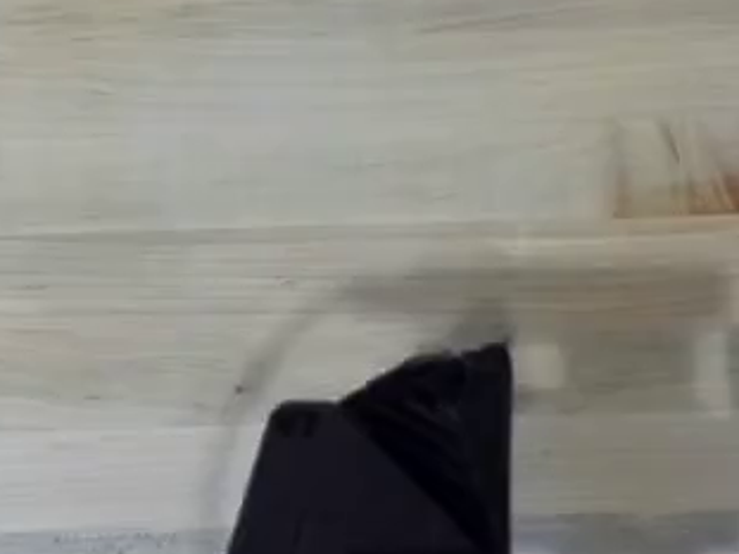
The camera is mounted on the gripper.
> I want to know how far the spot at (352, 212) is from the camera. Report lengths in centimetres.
41.5 centimetres
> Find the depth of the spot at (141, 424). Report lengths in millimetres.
423 millimetres
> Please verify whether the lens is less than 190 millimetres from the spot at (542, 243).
no
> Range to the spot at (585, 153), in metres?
0.399 metres
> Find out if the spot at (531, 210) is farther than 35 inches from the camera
no
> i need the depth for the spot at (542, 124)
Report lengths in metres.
0.403 metres
